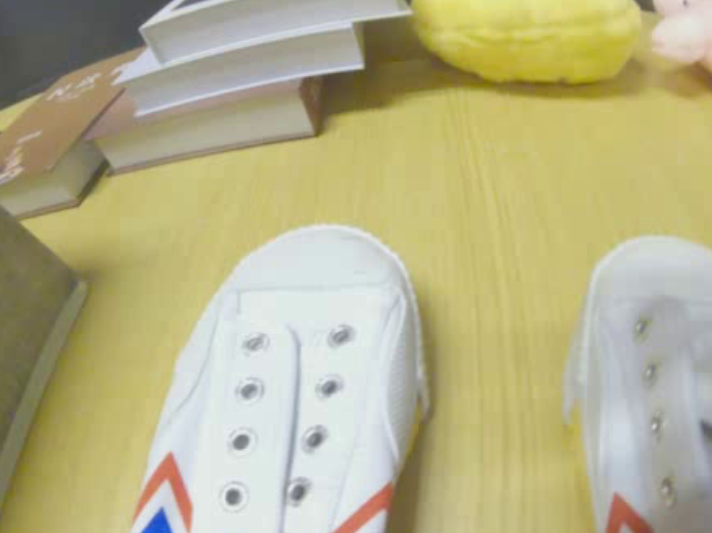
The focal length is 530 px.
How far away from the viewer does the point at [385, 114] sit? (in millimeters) About 360 millimeters from the camera.
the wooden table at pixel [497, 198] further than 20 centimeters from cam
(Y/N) Y
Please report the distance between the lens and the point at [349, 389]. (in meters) 0.150 meters, roughly.
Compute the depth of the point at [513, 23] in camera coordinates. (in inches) That's 12.0 inches.
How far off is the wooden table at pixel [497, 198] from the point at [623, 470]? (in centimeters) approx 18.8 centimeters
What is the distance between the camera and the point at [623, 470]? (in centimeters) Close to 11.9 centimeters.
